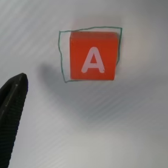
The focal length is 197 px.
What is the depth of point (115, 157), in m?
0.20
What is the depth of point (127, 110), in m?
0.17
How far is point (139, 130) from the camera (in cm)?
17.7
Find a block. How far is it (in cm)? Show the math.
Position in the image: (91, 55)
Opposite edges: (94, 31), (94, 79)
Span in pixels = 79 - 31 = 48 px
Actual span ≈ 3.1 cm
Distance from the camera = focal length * actual span / span in pixels = 197 * 3.1 / 48 = 12.7 cm
